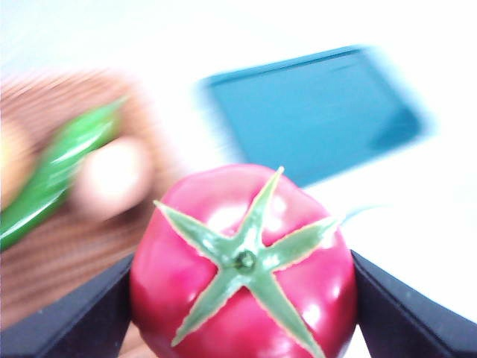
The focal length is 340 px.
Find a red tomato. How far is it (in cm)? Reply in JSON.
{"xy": [171, 272], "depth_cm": 8.6}
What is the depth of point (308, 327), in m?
0.082
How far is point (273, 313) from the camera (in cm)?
8.0
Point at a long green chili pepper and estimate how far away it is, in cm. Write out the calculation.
Location: (92, 130)
Edge pixels: (40, 158), (70, 181)
Apparent size = sqrt((70 - 40)^2 + (181 - 158)^2) = 38 px
Actual size: about 3.0 cm
Distance = focal length * actual size / apparent size = 340 * 3.0 / 38 = 26.8 cm
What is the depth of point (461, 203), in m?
0.398
